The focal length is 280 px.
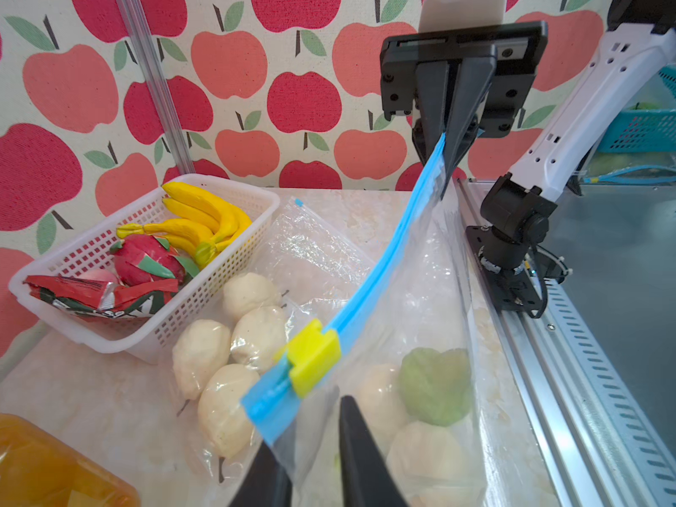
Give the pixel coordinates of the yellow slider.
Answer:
(314, 355)

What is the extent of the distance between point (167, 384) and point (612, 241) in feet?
2.668

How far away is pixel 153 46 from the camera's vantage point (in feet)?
2.107

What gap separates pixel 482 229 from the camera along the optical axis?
598mm

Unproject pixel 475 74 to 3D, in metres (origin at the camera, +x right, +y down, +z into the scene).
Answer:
(0.079, -0.097, 0.169)

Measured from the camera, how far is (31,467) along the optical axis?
178 mm

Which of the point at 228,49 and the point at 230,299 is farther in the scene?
the point at 228,49

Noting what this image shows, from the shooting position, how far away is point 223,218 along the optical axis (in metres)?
0.489

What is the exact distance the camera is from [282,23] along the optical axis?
0.599m

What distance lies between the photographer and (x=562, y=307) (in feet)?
1.556

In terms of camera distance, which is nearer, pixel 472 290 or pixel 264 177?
pixel 472 290

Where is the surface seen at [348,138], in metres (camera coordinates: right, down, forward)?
(0.025, -0.280, 0.733)

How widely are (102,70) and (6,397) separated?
0.580 m

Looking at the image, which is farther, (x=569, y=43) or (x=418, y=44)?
(x=569, y=43)

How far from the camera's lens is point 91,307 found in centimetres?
30.2

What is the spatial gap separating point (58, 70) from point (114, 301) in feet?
1.521

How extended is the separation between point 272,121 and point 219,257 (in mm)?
461

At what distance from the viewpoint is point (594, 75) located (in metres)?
0.369
